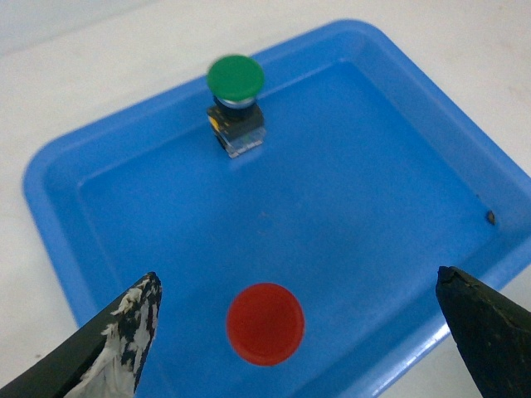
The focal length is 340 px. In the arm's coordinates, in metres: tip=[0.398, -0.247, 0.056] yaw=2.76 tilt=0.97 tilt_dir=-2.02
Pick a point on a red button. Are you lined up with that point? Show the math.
Red button: pixel (265, 324)
Spot straight below the gripper: (282, 315)
Error right in the image ≈ -0.008 m
Error up in the image ≈ -0.004 m
Image right, in the arm's axes = (cos(yaw), sin(yaw)) = (cos(2.76), sin(2.76)) = (-0.928, 0.372)
Image up, in the arm's axes = (-sin(yaw), cos(yaw)) = (-0.372, -0.928)
Move = error right × image right + error up × image up = -0.008 × (-0.928, 0.372) + (-0.004) × (-0.372, -0.928) = (0.009, 0.001) m
Goal = tip + move = (0.398, -0.247) + (0.009, 0.001) = (0.407, -0.246) m
Distance to move = √(0.009² + 0.001²) = 0.009 m
Lined up (within 0.02 m)? 0.009 < 0.02, so yes
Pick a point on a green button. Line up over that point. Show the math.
Green button: pixel (236, 80)
Spot straight below the gripper: (282, 315)
Error right in the image ≈ -0.024 m
Error up in the image ≈ 0.144 m
Image right, in the arm's axes = (cos(yaw), sin(yaw)) = (cos(2.76), sin(2.76)) = (-0.928, 0.372)
Image up, in the arm's axes = (-sin(yaw), cos(yaw)) = (-0.372, -0.928)
Move = error right × image right + error up × image up = -0.024 × (-0.928, 0.372) + 0.144 × (-0.372, -0.928) = (-0.031, -0.143) m
Goal = tip + move = (0.398, -0.247) + (-0.031, -0.143) = (0.367, -0.390) m
Distance to move = √((-0.031)² + (-0.143)²) = 0.146 m
Lined up already (within 0.02 m)? 0.146 ≥ 0.02, so no
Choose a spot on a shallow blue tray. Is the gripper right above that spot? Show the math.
Shallow blue tray: pixel (58, 249)
Spot straight below the gripper: (282, 315)
Error right in the image ≈ -0.136 m
Error up in the image ≈ 0.047 m
Image right, in the arm's axes = (cos(yaw), sin(yaw)) = (cos(2.76), sin(2.76)) = (-0.928, 0.372)
Image up, in the arm's axes = (-sin(yaw), cos(yaw)) = (-0.372, -0.928)
Move = error right × image right + error up × image up = -0.136 × (-0.928, 0.372) + 0.047 × (-0.372, -0.928) = (0.109, -0.094) m
Goal = tip + move = (0.398, -0.247) + (0.109, -0.094) = (0.507, -0.341) m
Distance to move = √(0.109² + (-0.094)²) = 0.144 m
Lined up (within 0.02 m)? 0.144 ≥ 0.02, so no
